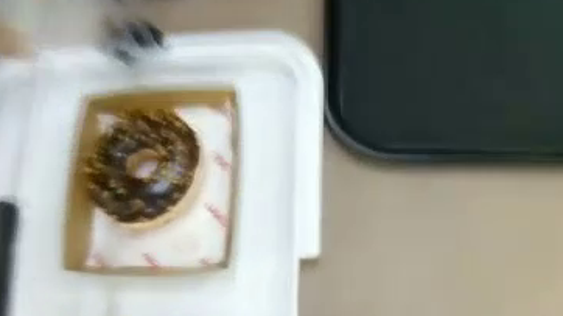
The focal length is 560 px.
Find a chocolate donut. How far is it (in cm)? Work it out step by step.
Pixel: (142, 167)
Edge pixels: (109, 215), (178, 115)
Apparent span = √((178 − 109)² + (215 − 115)²) = 121 px
Physical span ≈ 9.3 cm
Distance from the camera = focal length × physical span / apparent span = 560 × 9.3 / 121 = 43.0 cm
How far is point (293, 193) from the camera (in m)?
0.43
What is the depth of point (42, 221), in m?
0.44
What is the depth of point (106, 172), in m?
0.41
